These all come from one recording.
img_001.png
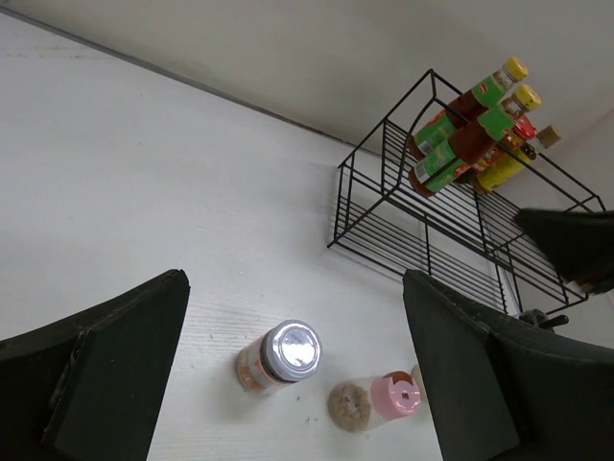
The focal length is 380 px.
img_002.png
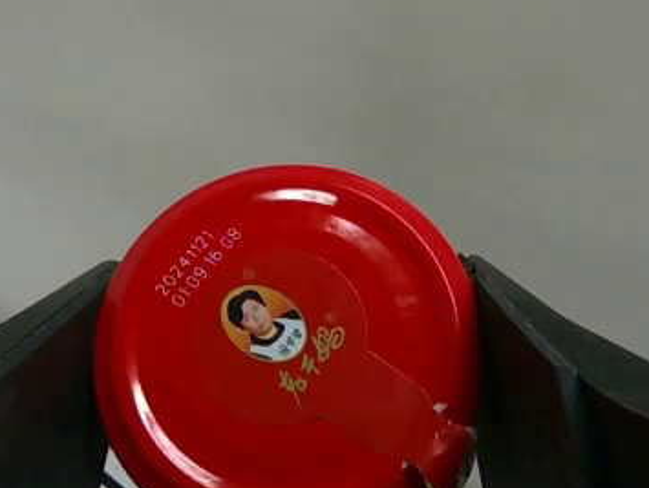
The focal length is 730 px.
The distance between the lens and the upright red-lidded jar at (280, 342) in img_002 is 0.12 m.
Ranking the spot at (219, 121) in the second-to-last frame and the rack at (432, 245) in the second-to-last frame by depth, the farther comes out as the rack at (432, 245) in the second-to-last frame.
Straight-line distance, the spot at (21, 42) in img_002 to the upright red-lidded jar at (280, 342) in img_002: 0.40 m.
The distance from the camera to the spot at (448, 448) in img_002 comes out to 0.11 m.
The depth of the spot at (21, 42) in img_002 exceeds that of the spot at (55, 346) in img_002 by 0.34 m.
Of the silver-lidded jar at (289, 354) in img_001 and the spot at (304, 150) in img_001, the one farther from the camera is the spot at (304, 150) in img_001.
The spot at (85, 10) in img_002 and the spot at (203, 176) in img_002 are 0.13 m apart.
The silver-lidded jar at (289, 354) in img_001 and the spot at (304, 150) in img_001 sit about 0.43 m from each other.
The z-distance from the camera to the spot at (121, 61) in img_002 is 0.43 m.
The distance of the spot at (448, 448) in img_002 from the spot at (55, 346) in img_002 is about 0.06 m.
